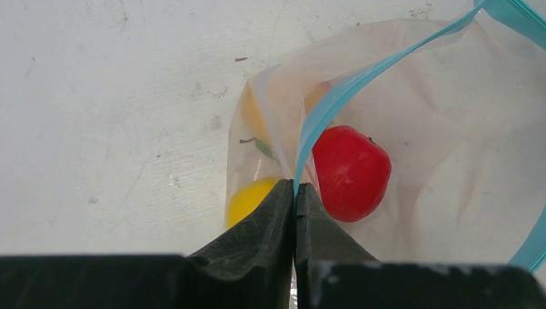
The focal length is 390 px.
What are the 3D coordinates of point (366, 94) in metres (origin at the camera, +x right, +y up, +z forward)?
(0.095, 0.061, 0.387)

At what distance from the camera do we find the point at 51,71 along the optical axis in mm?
403

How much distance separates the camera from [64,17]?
1.346ft

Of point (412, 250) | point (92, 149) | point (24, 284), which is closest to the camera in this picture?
point (24, 284)

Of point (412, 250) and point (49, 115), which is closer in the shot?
point (412, 250)

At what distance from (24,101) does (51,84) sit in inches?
1.17

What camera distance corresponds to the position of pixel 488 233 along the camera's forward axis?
14.31 inches

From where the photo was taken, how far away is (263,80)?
387 mm

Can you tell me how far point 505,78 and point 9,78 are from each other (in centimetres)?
49.7

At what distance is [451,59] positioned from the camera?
1.275 feet

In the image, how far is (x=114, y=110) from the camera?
395mm

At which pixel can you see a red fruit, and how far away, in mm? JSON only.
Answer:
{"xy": [350, 174], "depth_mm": 298}

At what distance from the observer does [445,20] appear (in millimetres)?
395

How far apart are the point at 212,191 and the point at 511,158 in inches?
11.69

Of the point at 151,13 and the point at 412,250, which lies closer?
the point at 412,250

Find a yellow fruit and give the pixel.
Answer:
(247,199)

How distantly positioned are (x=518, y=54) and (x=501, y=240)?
194 mm

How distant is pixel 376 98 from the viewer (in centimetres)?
38.6

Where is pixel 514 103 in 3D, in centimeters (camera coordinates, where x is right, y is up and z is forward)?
(24.9, 5.3, 38.0)
